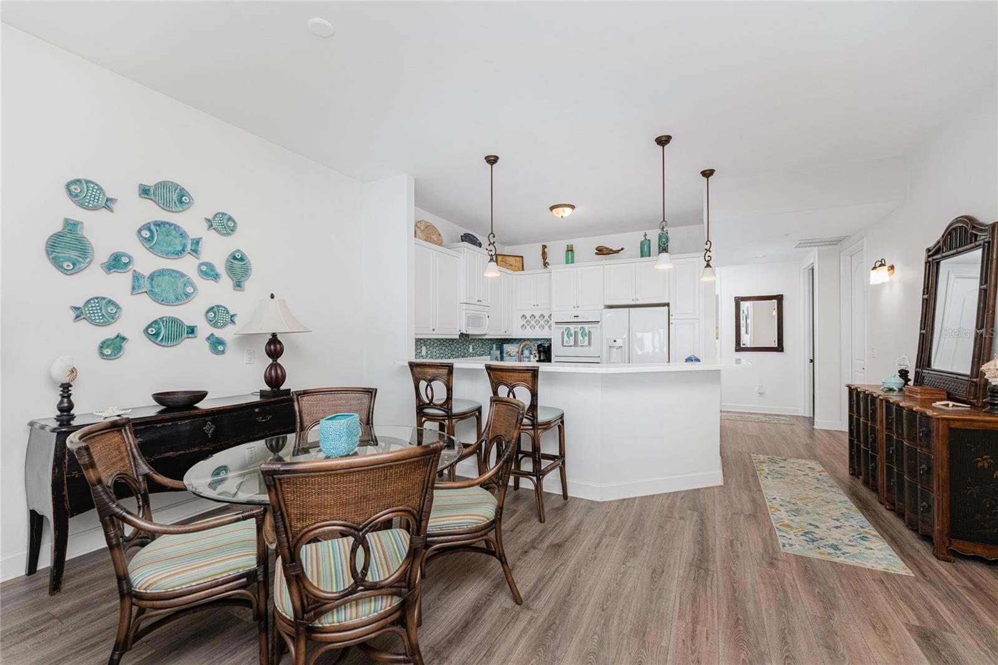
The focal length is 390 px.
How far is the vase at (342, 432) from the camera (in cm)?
196.9
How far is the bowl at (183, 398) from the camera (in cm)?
268.2
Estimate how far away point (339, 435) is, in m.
1.90
